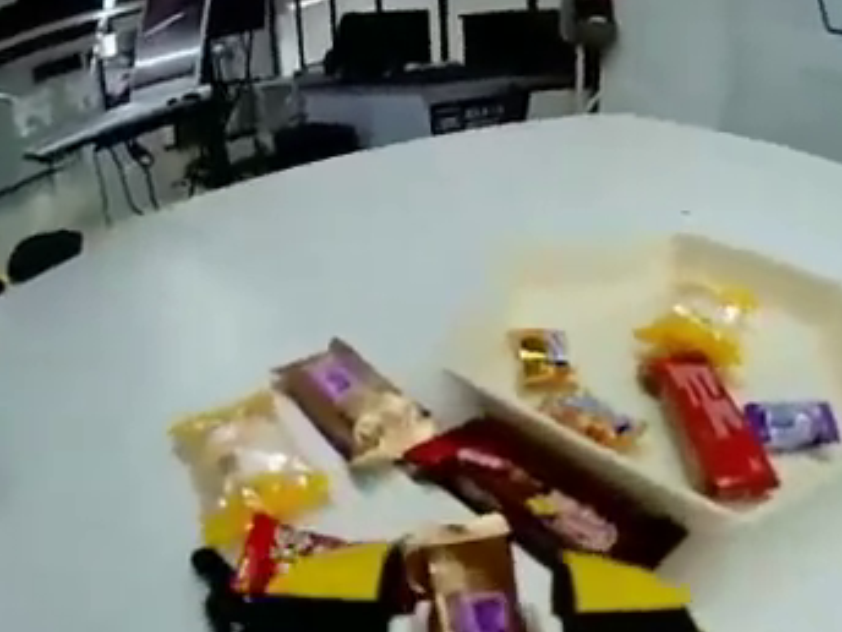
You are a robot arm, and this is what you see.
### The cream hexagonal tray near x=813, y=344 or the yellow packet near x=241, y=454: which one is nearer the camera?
The yellow packet, I think.

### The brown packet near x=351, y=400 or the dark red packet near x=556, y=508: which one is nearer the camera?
The dark red packet, I think.

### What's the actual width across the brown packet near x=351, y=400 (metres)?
Maybe 0.034m.

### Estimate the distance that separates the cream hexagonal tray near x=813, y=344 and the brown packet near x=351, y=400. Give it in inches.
Somewhere around 9.2in.

